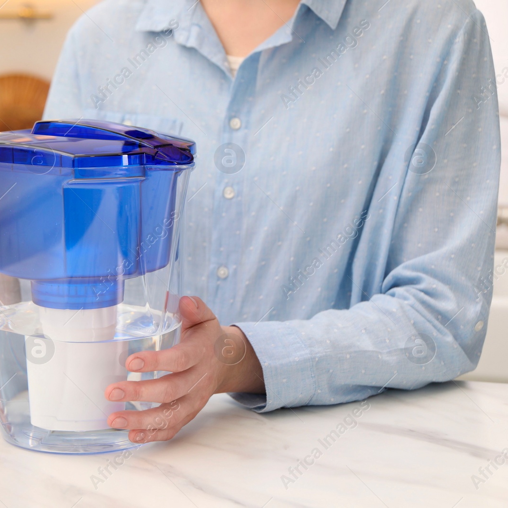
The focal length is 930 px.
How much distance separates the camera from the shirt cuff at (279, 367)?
804 mm.
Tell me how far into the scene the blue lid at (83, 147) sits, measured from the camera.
660 mm.
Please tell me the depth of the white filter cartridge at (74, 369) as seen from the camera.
688 mm.
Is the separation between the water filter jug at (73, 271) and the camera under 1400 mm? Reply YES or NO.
YES.
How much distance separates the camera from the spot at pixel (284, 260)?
1035 mm.
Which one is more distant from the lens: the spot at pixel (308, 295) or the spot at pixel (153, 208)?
The spot at pixel (308, 295).
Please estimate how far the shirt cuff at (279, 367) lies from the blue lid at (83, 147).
278 mm.
